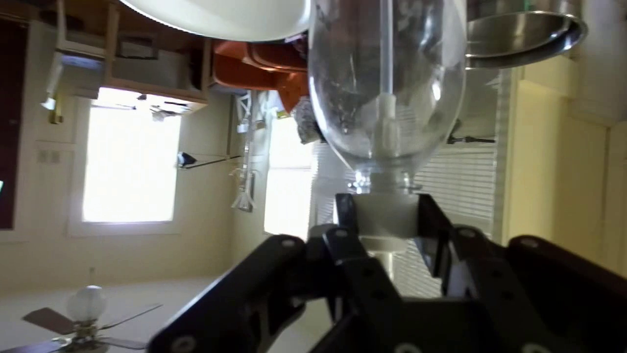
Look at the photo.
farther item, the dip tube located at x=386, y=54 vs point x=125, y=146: Point x=125, y=146.
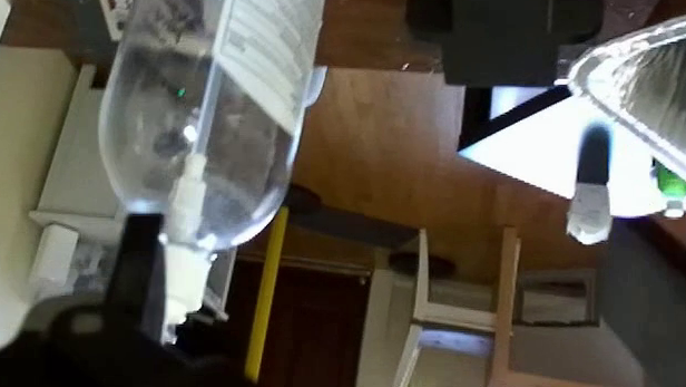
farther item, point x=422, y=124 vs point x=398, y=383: Point x=398, y=383.
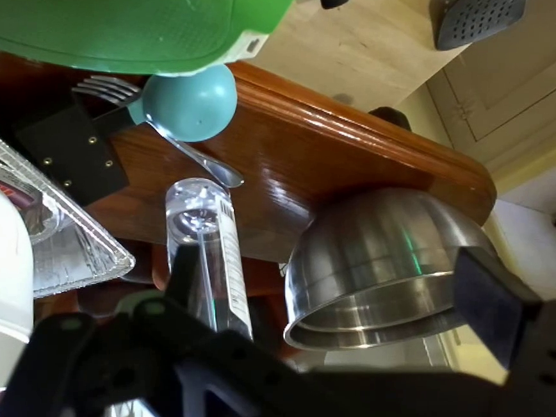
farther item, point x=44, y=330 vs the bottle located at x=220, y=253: The bottle located at x=220, y=253.
